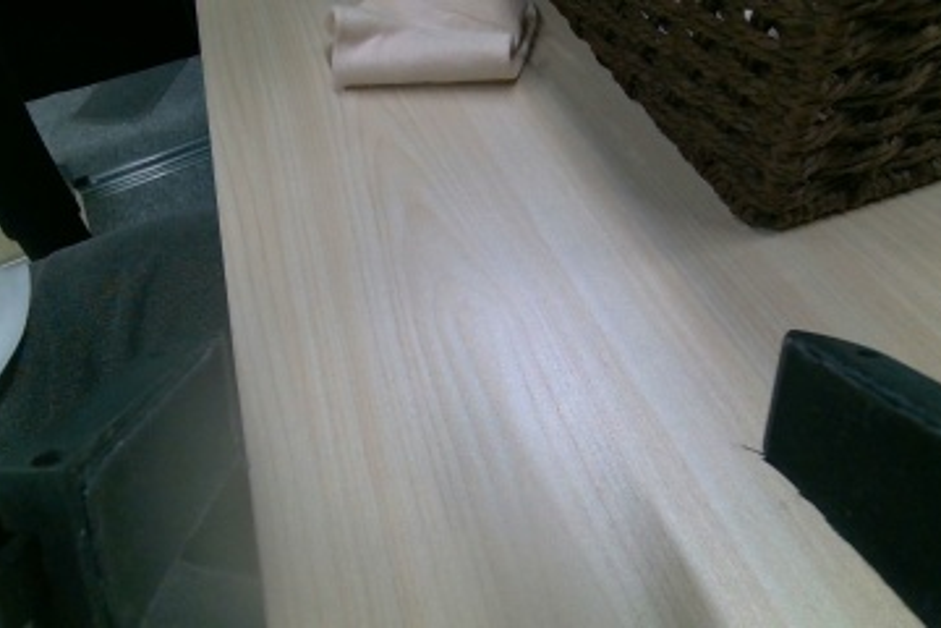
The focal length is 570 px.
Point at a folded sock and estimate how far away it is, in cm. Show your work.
Position in the image: (422, 45)
Edge pixels: (330, 44), (529, 44)
Span in the image = 529 - 330 = 199 px
True span: about 8.9 cm
Depth = focal length * true span / span in the image = 570 * 8.9 / 199 = 25.5 cm
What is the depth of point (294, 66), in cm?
27.5
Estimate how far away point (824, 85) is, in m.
0.140
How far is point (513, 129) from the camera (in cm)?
22.5
